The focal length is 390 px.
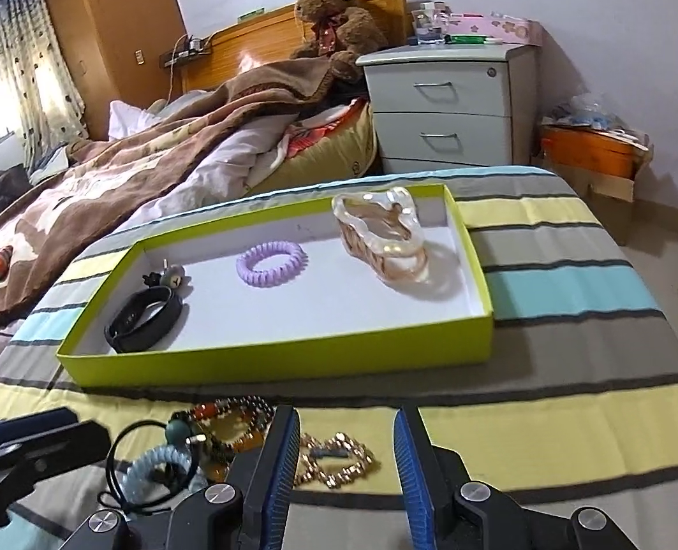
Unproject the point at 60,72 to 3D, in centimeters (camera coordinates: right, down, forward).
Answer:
(-185.4, -143.3, 188.9)

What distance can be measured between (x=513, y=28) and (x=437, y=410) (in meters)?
1.173

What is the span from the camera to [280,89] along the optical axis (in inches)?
40.64

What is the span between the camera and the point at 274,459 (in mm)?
85

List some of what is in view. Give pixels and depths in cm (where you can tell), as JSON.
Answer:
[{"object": "brown blanket", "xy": [124, 180], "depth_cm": 95.7}, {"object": "gold chain", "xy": [337, 460]}, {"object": "light blue coil tie", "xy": [153, 460]}, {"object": "beaded bracelet", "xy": [226, 422]}, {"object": "purple coil hair tie", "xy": [272, 262]}, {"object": "lime-green tray", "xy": [283, 361], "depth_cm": 19.2}]

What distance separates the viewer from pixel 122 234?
0.458m

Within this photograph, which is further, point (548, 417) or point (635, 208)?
point (635, 208)

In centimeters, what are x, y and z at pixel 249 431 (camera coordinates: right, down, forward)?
(-4.4, 7.6, 17.7)

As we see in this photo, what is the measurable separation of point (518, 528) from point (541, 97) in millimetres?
1384

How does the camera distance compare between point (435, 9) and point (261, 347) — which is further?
point (435, 9)

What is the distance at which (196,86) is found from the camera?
1975 mm

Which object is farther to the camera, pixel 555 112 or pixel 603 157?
pixel 555 112

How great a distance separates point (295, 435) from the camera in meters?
0.105

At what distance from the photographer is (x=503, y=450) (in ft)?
0.477

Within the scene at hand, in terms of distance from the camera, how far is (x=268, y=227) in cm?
31.9

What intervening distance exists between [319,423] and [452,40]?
1169 millimetres

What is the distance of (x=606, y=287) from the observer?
0.207m

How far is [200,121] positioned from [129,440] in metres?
1.114
